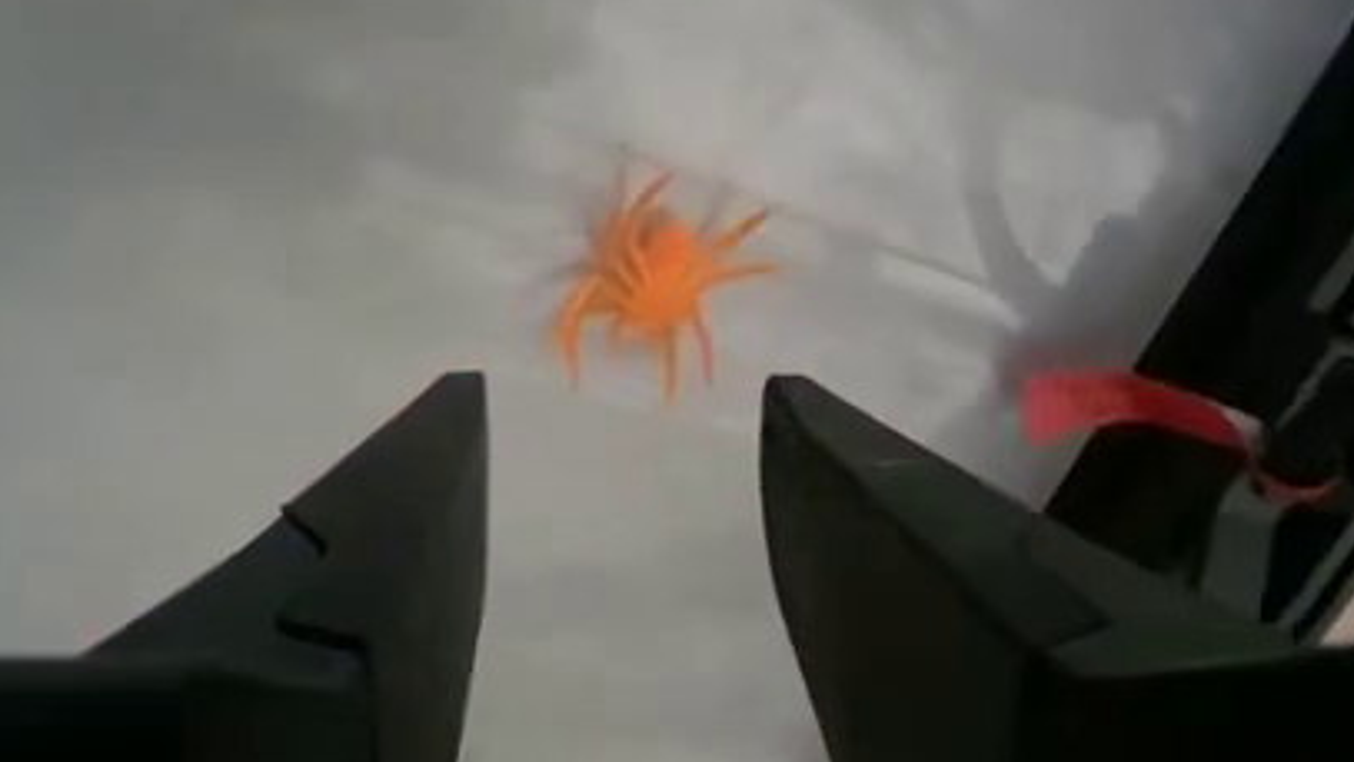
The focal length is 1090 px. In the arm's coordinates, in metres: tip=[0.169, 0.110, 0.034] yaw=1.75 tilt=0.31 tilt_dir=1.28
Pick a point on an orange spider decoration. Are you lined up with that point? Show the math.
Orange spider decoration: pixel (650, 277)
Going straight down, the gripper lands at: (536, 245)
Offset right in the image ≈ 0.017 m
Offset up in the image ≈ -0.007 m
Image right, in the arm's axes = (cos(yaw), sin(yaw)) = (cos(1.75), sin(1.75)) = (-0.178, 0.984)
Image up, in the arm's axes = (-sin(yaw), cos(yaw)) = (-0.984, -0.178)
Move = offset right · image right + offset up · image up = 0.017 · (-0.178, 0.984) + (-0.007) · (-0.984, -0.178) = (0.004, 0.018) m
New position = tip + move = (0.169, 0.110) + (0.004, 0.018) = (0.173, 0.128) m
Length of the move = √(0.004² + 0.018²) = 0.018 m
Lined up (within 0.02 m)? 0.018 < 0.02, so yes
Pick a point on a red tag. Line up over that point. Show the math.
Red tag: pixel (1142, 410)
Going straight down, the gripper lands at: (536, 245)
Offset right in the image ≈ 0.107 m
Offset up in the image ≈ -0.045 m
Image right, in the arm's axes = (cos(yaw), sin(yaw)) = (cos(1.75), sin(1.75)) = (-0.178, 0.984)
Image up, in the arm's axes = (-sin(yaw), cos(yaw)) = (-0.984, -0.178)
Move = offset right · image right + offset up · image up = 0.107 · (-0.178, 0.984) + (-0.045) · (-0.984, -0.178) = (0.025, 0.113) m
New position = tip + move = (0.169, 0.110) + (0.025, 0.113) = (0.194, 0.223) m
Length of the move = √(0.025² + 0.113²) = 0.116 m
Lined up to begin with (within 0.02 m)? 0.116 ≥ 0.02, so no
